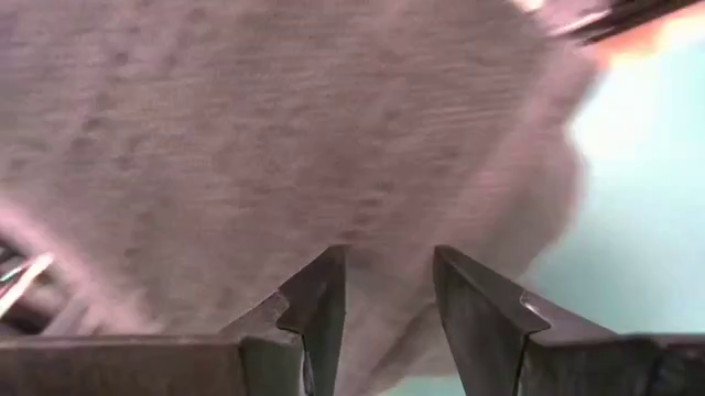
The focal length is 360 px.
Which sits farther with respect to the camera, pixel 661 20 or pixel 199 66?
pixel 661 20

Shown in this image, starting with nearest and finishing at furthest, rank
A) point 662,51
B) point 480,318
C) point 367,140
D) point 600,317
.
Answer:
point 480,318, point 367,140, point 600,317, point 662,51

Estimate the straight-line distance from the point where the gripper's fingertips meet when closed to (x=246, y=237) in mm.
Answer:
50

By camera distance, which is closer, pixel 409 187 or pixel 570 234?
pixel 409 187

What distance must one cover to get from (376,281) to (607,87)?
27.1 centimetres

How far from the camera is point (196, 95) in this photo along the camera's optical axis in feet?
0.39

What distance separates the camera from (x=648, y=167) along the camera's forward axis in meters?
0.21

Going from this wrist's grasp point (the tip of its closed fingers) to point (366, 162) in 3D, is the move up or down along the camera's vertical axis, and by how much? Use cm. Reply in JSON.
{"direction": "up", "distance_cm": 3.2}

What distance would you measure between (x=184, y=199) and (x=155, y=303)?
0.128 feet

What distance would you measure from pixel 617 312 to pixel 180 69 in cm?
22.4

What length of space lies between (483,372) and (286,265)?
7.1 centimetres

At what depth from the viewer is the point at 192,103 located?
119mm

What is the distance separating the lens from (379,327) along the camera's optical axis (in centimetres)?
11.9

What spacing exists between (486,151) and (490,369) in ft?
0.21

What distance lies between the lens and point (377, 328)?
12.0 cm

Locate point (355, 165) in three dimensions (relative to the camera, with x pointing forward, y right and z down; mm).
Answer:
(115, 0, -12)

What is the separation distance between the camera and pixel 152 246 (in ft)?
0.41

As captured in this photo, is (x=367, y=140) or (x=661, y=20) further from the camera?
(x=661, y=20)

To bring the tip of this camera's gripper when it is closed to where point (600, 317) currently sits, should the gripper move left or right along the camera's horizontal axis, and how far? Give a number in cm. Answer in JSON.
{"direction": "right", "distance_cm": 11.6}

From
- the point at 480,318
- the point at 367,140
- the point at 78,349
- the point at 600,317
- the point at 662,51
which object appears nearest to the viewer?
the point at 78,349

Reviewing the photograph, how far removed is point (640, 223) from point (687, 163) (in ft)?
0.15

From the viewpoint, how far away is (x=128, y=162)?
0.12m

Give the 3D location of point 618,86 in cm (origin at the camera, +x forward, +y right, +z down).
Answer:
(26.9, 20.0, -8.8)

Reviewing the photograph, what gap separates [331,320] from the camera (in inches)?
3.18

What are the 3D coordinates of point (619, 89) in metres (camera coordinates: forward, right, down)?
(0.266, 0.199, -0.085)

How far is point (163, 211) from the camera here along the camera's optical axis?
0.12 m

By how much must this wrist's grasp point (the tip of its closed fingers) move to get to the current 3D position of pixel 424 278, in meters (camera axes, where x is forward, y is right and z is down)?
(0.007, 0.012, 0.006)
